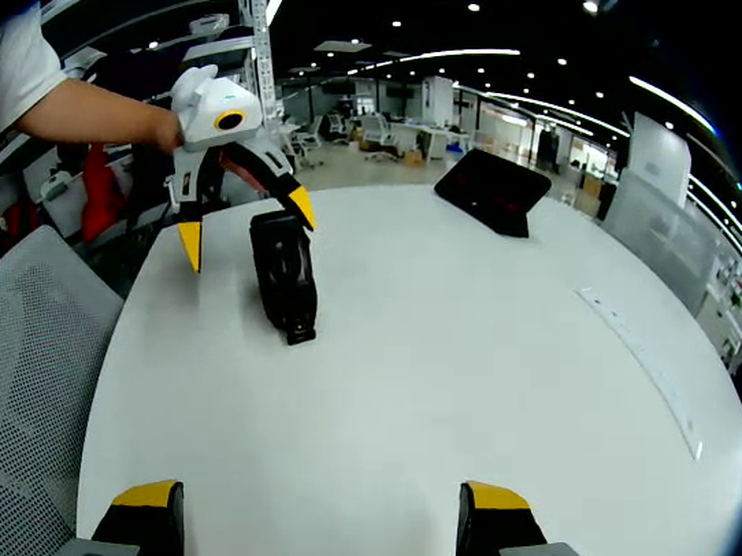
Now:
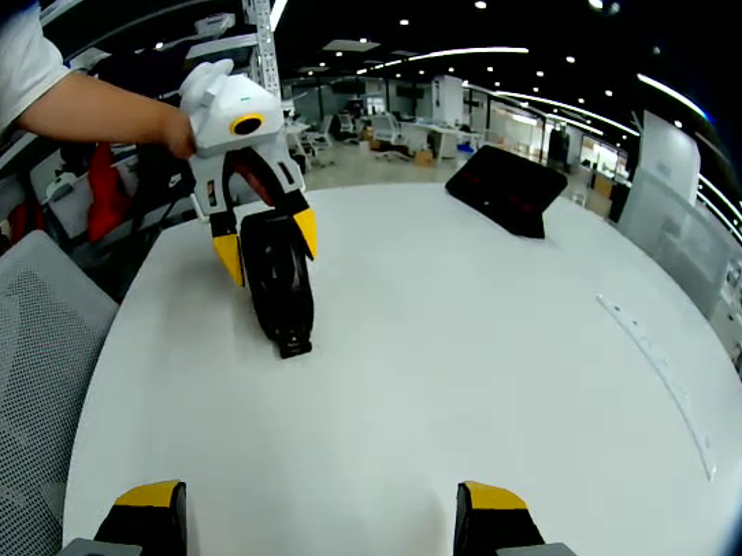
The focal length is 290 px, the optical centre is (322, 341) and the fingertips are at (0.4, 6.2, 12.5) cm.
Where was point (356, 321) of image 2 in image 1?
[354, 314]
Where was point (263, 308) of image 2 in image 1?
[269, 299]
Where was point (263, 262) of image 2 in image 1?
[272, 256]
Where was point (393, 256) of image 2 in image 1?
[385, 254]
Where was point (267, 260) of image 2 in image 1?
[277, 255]
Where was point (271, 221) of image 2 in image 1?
[280, 220]
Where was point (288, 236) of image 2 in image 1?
[296, 233]
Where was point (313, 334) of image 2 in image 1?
[315, 325]
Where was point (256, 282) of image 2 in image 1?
[264, 275]
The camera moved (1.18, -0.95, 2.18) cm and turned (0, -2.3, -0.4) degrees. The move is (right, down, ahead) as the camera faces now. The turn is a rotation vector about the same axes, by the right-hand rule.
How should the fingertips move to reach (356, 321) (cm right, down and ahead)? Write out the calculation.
In image 1: (354, 314)
Lens distortion: small
With the camera's turn undone = (354, 314) rotated by (0, 2.3, 0.4) degrees = (366, 314)
Shift in x = 366 - 356 = 10 px
Pixels from centre = 366 - 322 = 44 px
Depth = (focal length * move right - pixels from centre * move ahead) / shift = (290 * 1.18 - 44 * 2.18) / 10 = (342.2 - 95.92) / 10 = 246.28 / 10 = 24.6 cm
Right of the camera = (x - centre x) * depth / focal length = (356 - 322) * 24.6 / 290 = 2.9 cm
Down from the camera = (y - centre y) * depth / focal length = (321 - 341) * 24.6 / 290 = -1.7 cm
From the fingertips = (right, down, depth) - fingertips = (2.9, -1.7, 24.6) - (0.4, 6.2, 12.5) = (2.5, -7.9, 12.1) cm
Between the fingers? no
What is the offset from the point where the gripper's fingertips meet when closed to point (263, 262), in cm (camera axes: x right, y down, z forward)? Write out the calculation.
In image 1: (272, 256)
Lens distortion: small
With the camera's turn undone = (272, 256) rotated by (0, 2.3, 0.4) degrees = (285, 256)
Shift in x = 285 - 263 = 22 px
Pixels from centre = 285 - 322 = -37 px
Depth = (focal length * move right - pixels from centre * move ahead) / shift = (290 * 1.18 - (-37) * 2.18) / 22 = (342.2 - (-80.66)) / 22 = 422.86 / 22 = 19.2 cm
Right of the camera ≈ -4.0 cm
Down from the camera ≈ -5.5 cm
From the fingertips = (right, down, depth) - fingertips = (-4.0, -5.5, 19.2) - (0.4, 6.2, 12.5) = (-4.4, -11.7, 6.7) cm
Between the fingers? no
